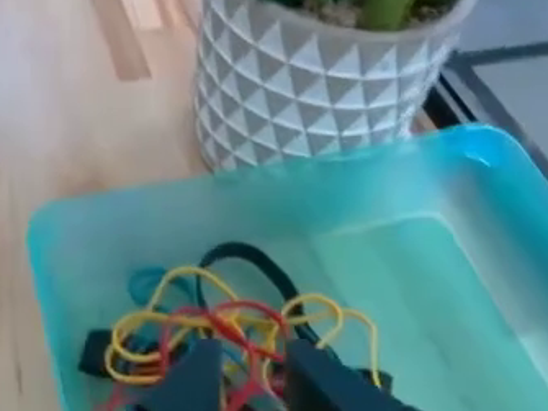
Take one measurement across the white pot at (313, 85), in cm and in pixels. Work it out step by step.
Physical size ~ 12.1 cm
Edges: (197, 76), (435, 76)
Size in pixels = 435 - 197 = 238 px
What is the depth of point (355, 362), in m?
0.280
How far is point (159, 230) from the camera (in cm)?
26.5
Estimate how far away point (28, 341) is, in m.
0.267
